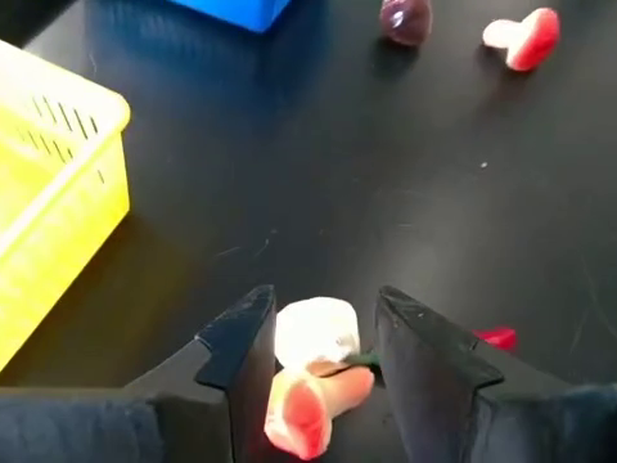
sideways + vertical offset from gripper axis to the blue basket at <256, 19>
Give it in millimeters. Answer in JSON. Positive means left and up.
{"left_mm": 29, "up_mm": 87}

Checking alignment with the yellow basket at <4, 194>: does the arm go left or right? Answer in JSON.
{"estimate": "left"}

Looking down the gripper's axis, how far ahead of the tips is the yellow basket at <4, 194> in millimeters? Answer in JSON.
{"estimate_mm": 71}

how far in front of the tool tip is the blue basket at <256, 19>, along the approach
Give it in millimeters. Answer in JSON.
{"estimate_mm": 143}

